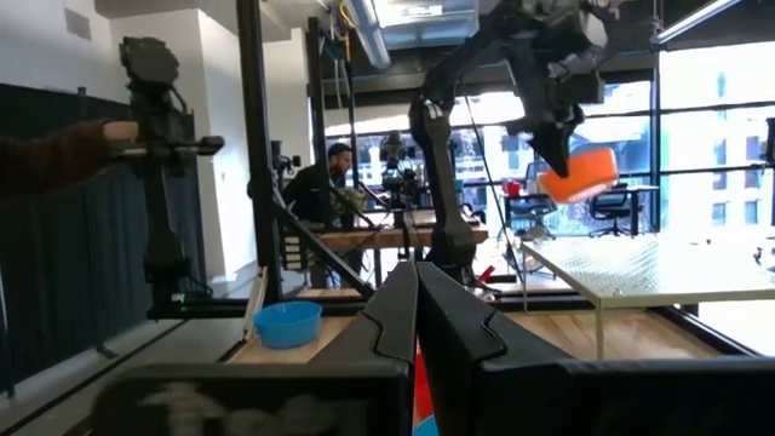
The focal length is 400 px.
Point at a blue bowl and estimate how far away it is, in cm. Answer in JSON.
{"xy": [297, 327], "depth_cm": 65.1}
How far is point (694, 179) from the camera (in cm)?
420.9
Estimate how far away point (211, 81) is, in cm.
364.0
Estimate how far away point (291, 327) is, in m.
0.646
